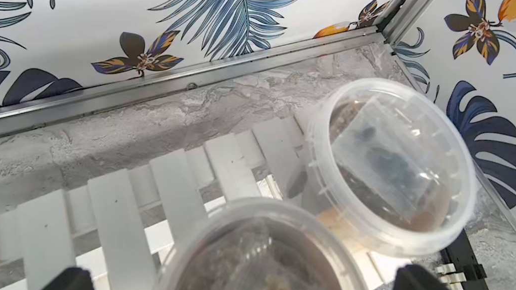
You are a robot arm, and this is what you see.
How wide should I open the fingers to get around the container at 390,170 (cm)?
6.6 cm.

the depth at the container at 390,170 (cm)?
13.7 cm.

